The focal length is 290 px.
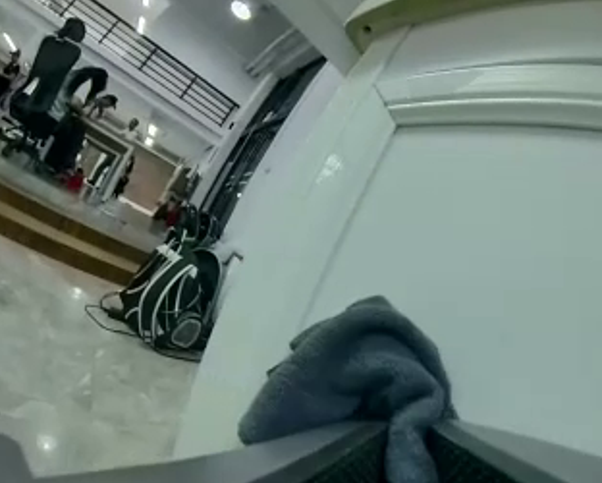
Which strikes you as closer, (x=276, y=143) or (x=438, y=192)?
(x=438, y=192)

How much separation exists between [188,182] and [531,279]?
22.389 feet

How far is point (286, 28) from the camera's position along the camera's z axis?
15.820 ft

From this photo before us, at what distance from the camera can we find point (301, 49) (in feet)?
16.492

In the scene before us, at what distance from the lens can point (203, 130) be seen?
21.205 ft

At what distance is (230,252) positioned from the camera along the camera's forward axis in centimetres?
307.9

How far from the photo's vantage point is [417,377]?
90 millimetres

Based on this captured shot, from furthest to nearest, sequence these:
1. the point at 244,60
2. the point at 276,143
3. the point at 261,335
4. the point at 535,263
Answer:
the point at 244,60 > the point at 276,143 > the point at 261,335 > the point at 535,263

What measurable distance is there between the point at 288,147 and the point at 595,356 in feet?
11.382

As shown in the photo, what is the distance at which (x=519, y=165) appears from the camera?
108 millimetres

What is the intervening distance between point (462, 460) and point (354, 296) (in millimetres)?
95

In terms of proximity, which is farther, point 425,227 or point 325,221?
point 325,221

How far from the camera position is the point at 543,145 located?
0.102 m

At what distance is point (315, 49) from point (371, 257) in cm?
577.8

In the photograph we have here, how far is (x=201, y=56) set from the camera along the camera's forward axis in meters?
5.761

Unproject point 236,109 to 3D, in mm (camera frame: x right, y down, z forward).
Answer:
(-1522, -2868, 6558)

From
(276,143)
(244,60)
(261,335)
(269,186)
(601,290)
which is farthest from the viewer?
(244,60)

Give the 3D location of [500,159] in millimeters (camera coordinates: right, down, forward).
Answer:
(93, -44, 117)

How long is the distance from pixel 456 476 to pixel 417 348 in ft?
0.156

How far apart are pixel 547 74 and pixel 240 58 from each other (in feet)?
23.511

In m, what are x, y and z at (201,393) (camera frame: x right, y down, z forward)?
(-0.083, 0.113, 0.218)

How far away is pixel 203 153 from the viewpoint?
6732 mm

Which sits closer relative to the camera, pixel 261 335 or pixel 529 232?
pixel 529 232
